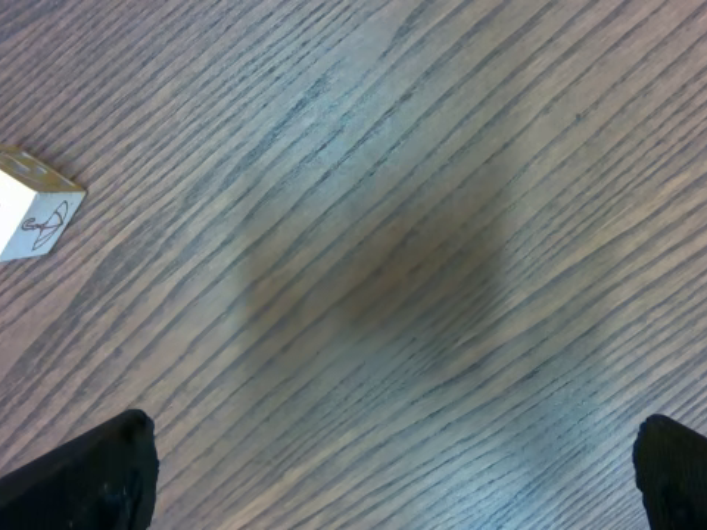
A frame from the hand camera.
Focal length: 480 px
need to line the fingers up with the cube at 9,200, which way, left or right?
It's left for the cube at 9,200.
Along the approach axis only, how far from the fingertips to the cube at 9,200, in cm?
8.0 cm in the pointing direction.
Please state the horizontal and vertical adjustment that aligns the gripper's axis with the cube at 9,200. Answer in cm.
Move 13.3 cm left and 2.4 cm up.
